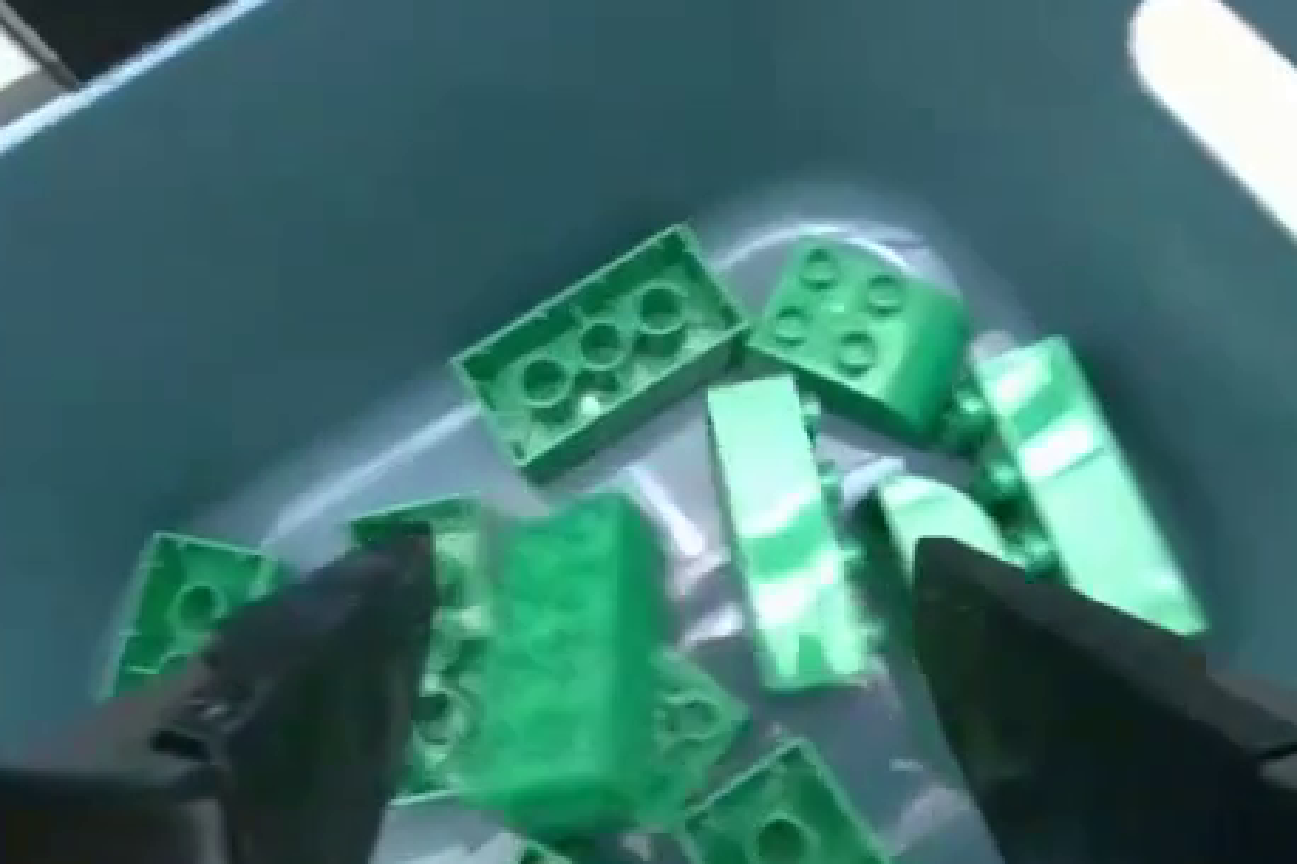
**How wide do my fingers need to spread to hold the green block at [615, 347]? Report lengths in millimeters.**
36 mm

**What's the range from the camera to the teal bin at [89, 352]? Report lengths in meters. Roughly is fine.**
0.18 m

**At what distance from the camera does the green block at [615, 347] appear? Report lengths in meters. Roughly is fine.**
0.22 m

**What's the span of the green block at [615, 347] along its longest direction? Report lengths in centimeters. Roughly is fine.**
6 cm

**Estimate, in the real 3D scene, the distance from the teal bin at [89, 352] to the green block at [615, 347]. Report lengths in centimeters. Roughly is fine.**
11 cm

